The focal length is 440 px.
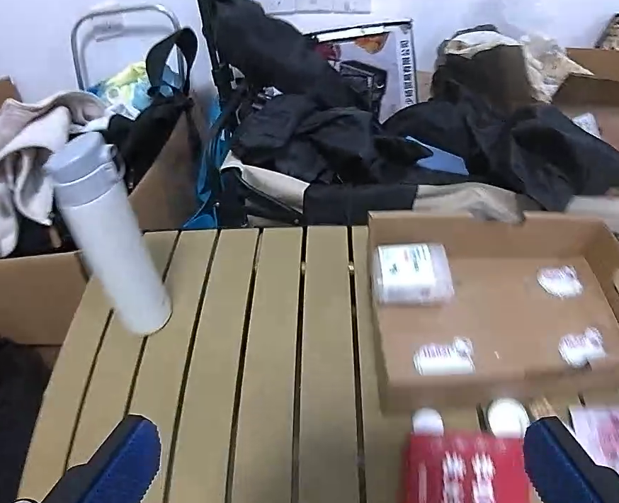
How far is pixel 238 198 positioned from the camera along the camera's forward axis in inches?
26.75

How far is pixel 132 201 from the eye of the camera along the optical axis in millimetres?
643

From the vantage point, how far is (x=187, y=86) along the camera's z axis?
864 millimetres

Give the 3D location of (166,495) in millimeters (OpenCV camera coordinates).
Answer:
(-132, 213, 330)

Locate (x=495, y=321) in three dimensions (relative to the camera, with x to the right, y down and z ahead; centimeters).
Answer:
(20.4, 7.5, 44.5)

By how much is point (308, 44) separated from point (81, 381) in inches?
26.39

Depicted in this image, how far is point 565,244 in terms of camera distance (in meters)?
0.49

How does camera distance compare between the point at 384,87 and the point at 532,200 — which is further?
the point at 384,87

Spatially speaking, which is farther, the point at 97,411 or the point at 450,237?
the point at 450,237

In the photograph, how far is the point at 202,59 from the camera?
89.1cm

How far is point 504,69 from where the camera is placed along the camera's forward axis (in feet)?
2.35

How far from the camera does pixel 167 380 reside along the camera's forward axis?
42.0 cm

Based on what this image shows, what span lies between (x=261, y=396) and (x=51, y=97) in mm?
636

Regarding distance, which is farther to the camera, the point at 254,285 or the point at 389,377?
the point at 254,285

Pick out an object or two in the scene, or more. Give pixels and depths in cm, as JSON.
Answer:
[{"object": "red box", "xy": [462, 499], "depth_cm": 28.6}, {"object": "open cardboard box", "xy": [513, 372], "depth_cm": 32.6}, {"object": "pink-printed white case", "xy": [617, 436], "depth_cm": 31.3}, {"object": "white flask", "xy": [110, 236], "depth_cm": 37.0}, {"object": "white jar", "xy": [508, 418], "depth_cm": 34.7}]

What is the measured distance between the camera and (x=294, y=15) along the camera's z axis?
34.72 inches

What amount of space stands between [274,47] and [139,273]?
0.50 meters

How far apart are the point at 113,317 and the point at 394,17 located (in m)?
0.83
